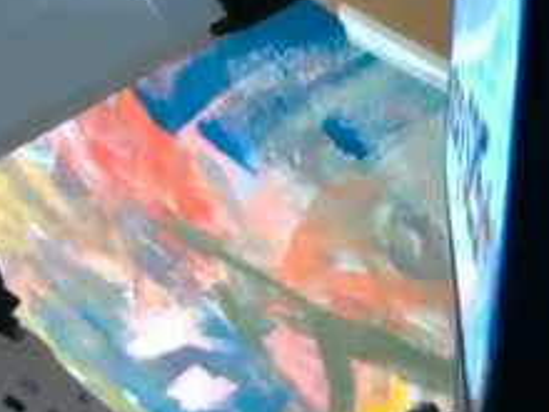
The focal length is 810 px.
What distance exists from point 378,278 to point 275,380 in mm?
321

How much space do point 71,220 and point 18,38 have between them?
1003 millimetres

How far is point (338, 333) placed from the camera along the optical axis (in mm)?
1155

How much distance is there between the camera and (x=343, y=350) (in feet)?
3.86

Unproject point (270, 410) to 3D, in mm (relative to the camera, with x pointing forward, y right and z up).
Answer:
(1347, 1, -327)

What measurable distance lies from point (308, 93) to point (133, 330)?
0.59 m

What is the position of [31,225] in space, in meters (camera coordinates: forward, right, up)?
(1.249, -0.331, -0.026)

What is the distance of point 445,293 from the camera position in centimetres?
102.4

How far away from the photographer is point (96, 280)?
4.206 feet

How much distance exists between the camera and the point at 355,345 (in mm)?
1162

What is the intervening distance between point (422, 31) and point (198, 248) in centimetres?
49.8

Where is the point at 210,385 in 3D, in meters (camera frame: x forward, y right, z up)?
(1.363, -0.092, -0.286)

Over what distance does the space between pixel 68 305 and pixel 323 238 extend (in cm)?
49.4

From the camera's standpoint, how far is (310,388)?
1.27 meters

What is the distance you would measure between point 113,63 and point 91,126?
2.832 ft

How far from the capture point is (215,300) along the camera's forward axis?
47.64 inches

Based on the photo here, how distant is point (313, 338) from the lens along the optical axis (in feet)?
3.89

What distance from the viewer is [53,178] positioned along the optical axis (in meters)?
1.16
